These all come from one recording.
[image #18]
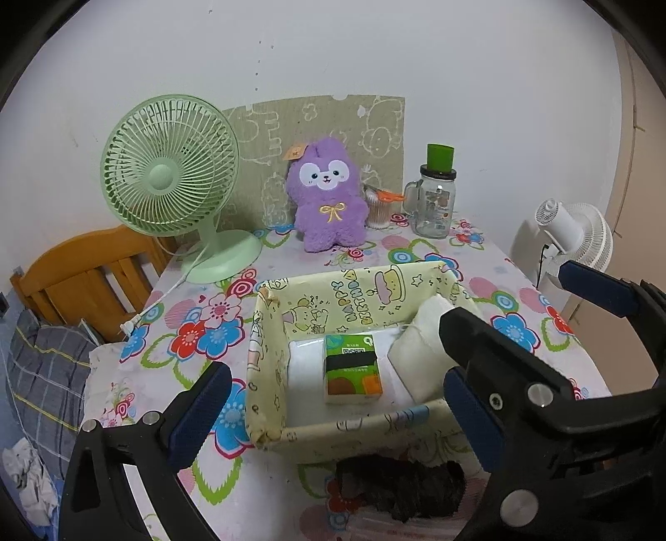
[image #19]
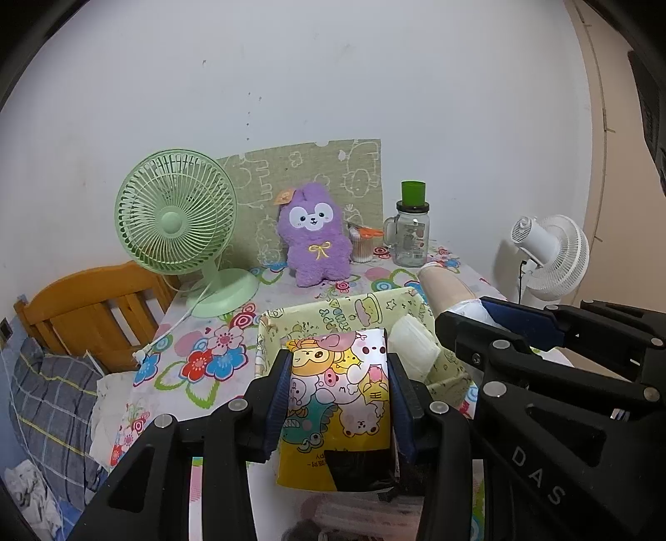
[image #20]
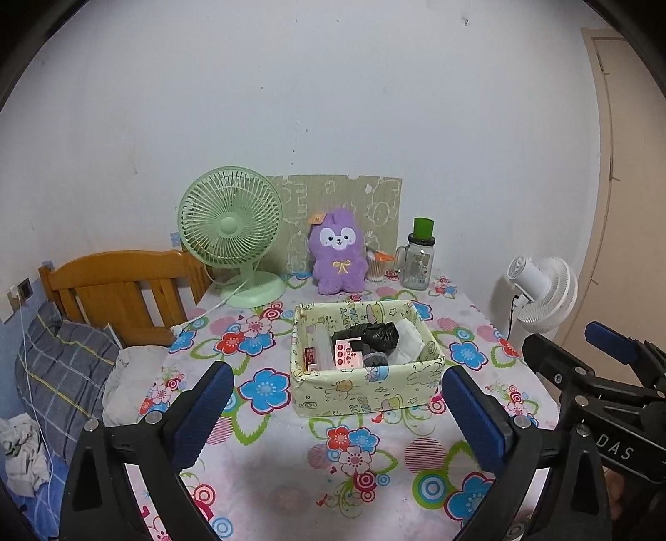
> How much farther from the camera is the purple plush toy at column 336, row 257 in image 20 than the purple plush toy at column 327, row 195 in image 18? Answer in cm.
19.3cm
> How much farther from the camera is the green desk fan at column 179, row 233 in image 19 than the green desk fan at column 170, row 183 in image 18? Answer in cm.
7.3cm
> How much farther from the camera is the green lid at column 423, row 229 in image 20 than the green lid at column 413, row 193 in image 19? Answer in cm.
12.0cm
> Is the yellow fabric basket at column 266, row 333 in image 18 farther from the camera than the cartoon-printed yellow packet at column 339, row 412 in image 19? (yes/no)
yes
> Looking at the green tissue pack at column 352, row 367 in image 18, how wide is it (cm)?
5.2cm
